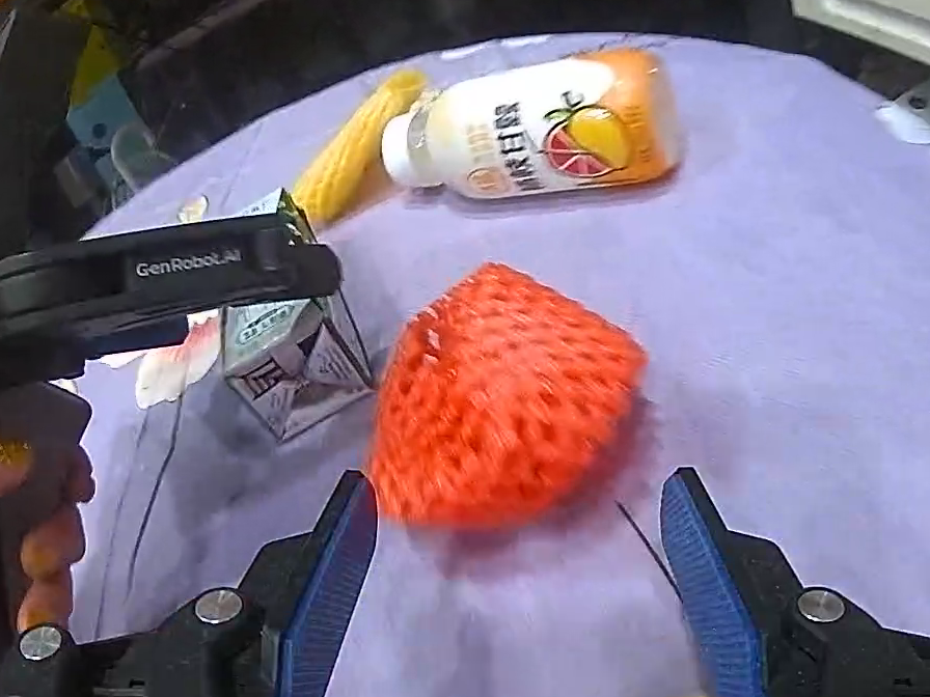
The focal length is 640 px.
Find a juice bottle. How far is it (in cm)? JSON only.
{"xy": [595, 120], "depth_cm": 25.2}
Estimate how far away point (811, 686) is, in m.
0.064
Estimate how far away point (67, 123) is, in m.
0.967
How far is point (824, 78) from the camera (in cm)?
30.3
